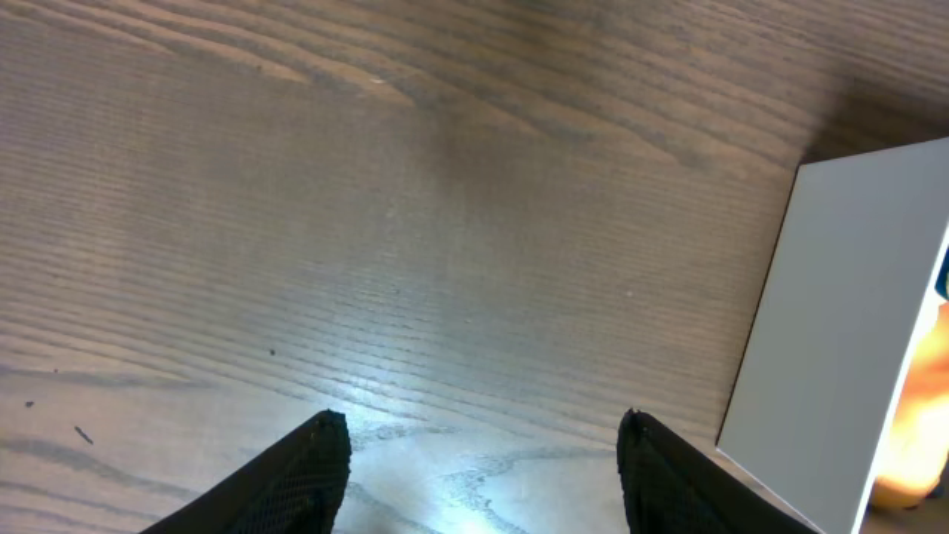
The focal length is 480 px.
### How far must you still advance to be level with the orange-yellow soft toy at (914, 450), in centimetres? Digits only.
13.4

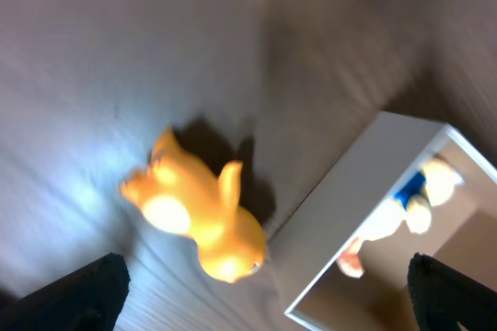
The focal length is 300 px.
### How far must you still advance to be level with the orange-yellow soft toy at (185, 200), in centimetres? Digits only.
12.4

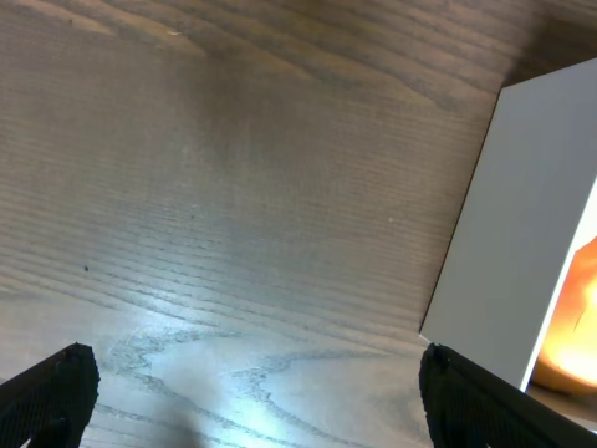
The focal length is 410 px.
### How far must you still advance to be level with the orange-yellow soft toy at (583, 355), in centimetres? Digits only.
11.2

